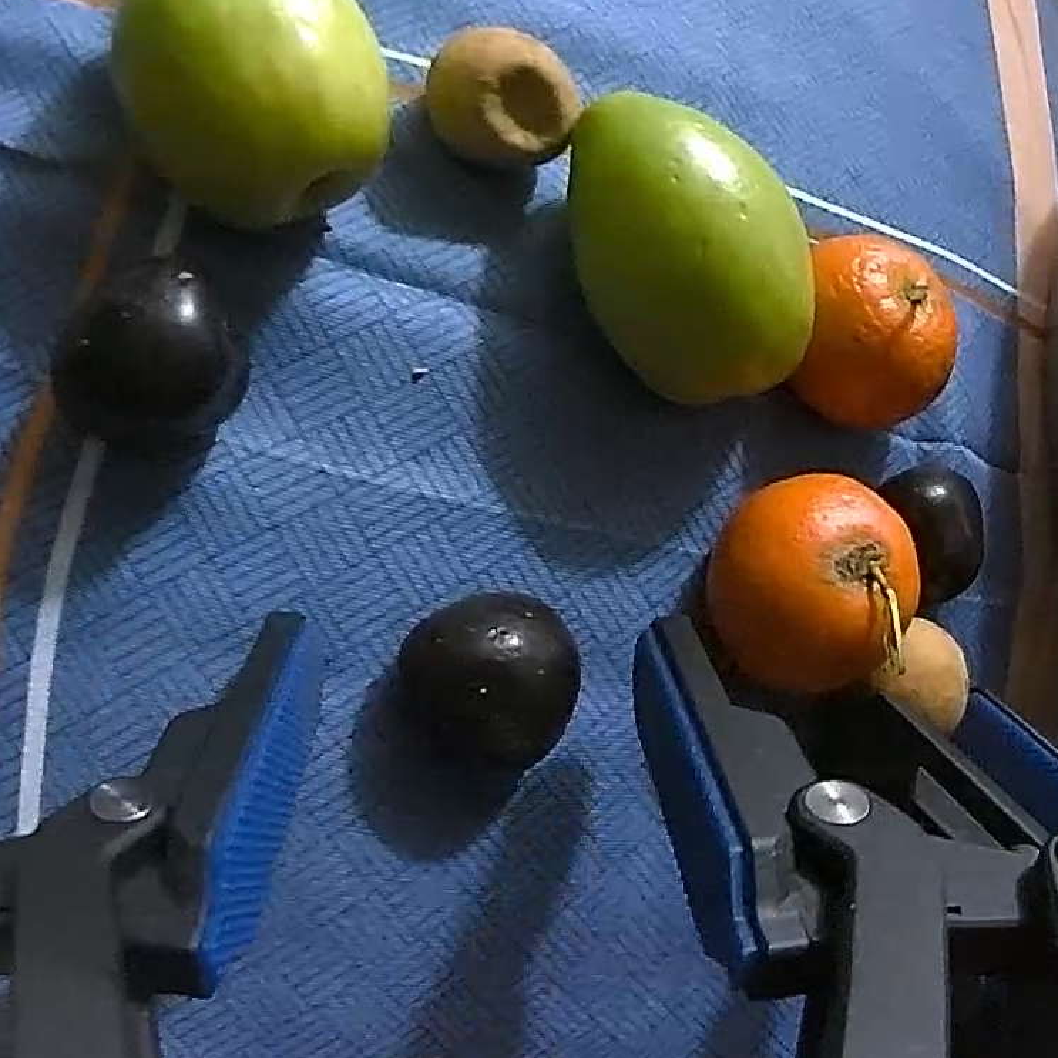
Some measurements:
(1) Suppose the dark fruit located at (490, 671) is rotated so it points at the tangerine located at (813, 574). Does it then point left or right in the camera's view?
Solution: right
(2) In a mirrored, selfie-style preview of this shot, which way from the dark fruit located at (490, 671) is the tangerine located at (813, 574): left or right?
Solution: left
